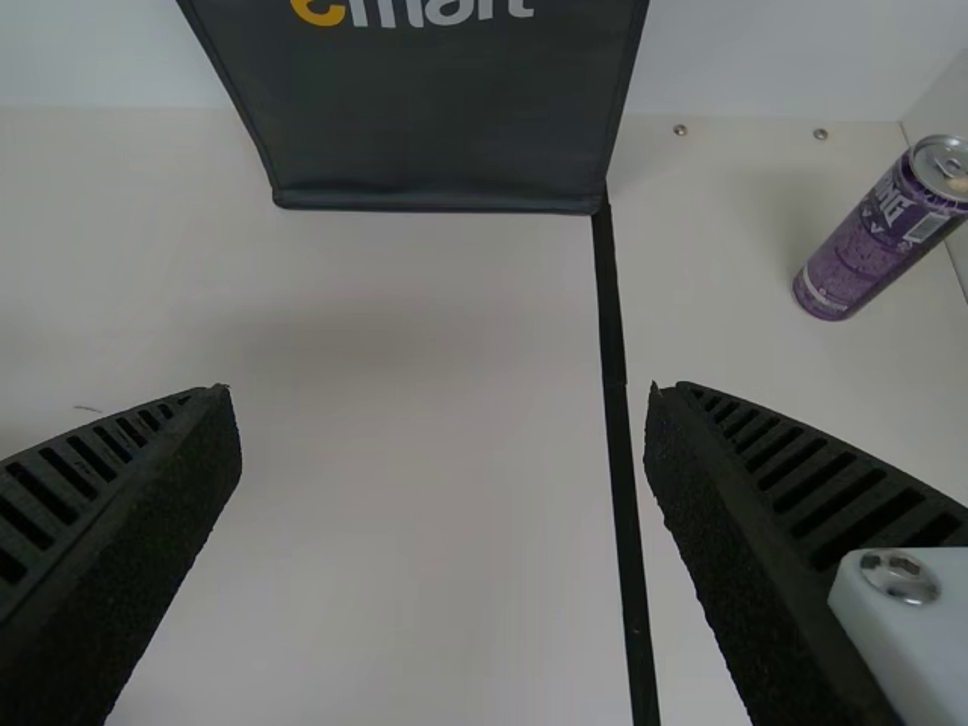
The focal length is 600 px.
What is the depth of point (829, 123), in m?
0.60
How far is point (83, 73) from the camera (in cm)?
56.3
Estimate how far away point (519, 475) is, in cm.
44.1
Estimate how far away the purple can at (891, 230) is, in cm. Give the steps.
Real size ≈ 5.7 cm
Edge pixels: (861, 200), (920, 259)
Apparent size = √((920 - 861)² + (259 - 200)²) = 83 px
Depth = focal length × real size / apparent size = 600 × 5.7 / 83 = 41.2 cm
